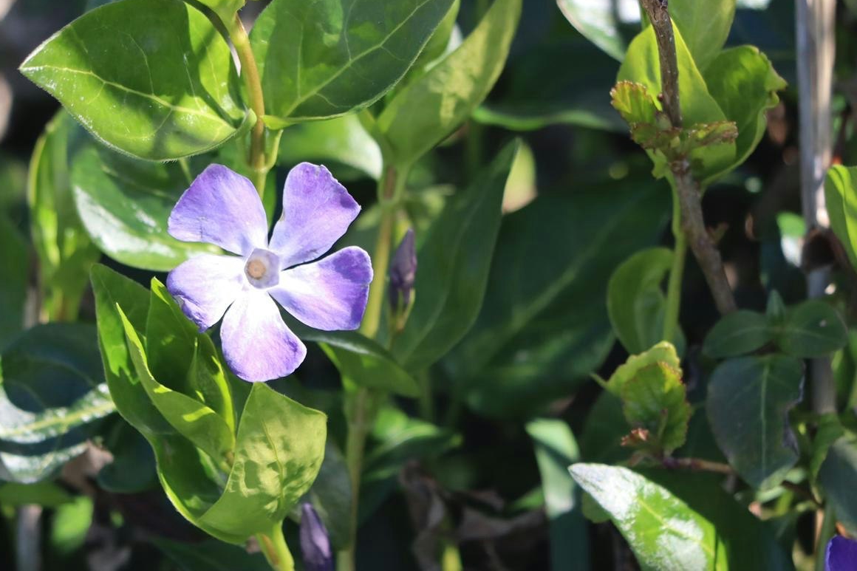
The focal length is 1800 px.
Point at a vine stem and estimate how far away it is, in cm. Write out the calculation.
Pixel: (255, 104)
Edges: (239, 17), (265, 194)
Size in pixels = sqrt((265 - 239)**2 + (194 - 17)**2) = 179 px
Physical size ~ 3.8 cm
Distance from the camera = focal length * physical size / size in pixels = 1800 * 3.8 / 179 = 38.2 cm
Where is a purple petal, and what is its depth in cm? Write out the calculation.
Pixel: (311, 216)
Edges: (289, 266), (329, 171)
Size in pixels = sqrt((329 - 289)**2 + (266 - 171)**2) = 103 px
Physical size ~ 2.1 cm
Distance from the camera = focal length * physical size / size in pixels = 1800 * 2.1 / 103 = 36.7 cm
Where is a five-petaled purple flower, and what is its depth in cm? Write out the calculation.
Pixel: (267, 265)
Edges: (236, 173), (298, 366)
Size in pixels = sqrt((298 - 236)**2 + (366 - 173)**2) = 203 px
Physical size ~ 4.2 cm
Distance from the camera = focal length * physical size / size in pixels = 1800 * 4.2 / 203 = 37.2 cm
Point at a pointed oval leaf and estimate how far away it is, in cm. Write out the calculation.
Pixel: (143, 77)
Edges: (39, 46), (242, 110)
Size in pixels = sqrt((242 - 39)**2 + (110 - 46)**2) = 213 px
Physical size ~ 4.4 cm
Distance from the camera = focal length * physical size / size in pixels = 1800 * 4.4 / 213 = 37.2 cm
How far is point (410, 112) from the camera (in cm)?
41.1
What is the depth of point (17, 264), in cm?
49.6
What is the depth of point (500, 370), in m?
0.494
